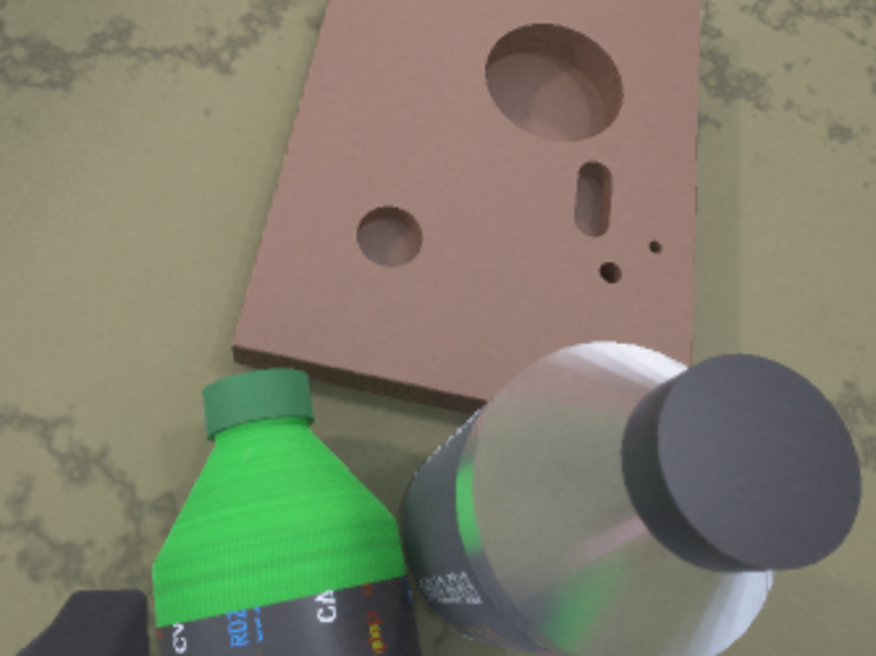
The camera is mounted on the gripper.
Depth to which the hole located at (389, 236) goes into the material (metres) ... 0.010 m
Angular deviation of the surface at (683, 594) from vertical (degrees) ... 31 deg
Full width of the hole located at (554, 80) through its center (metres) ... 0.054 m
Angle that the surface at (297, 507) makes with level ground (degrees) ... 36 deg
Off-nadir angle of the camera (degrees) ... 21 deg
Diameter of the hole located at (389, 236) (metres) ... 0.022 m
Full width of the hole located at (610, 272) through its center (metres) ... 0.008 m
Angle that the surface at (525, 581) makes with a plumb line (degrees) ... 31 deg
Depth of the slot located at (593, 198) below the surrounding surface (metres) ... 0.010 m
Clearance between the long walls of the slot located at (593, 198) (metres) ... 0.013 m
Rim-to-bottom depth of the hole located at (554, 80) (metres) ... 0.018 m
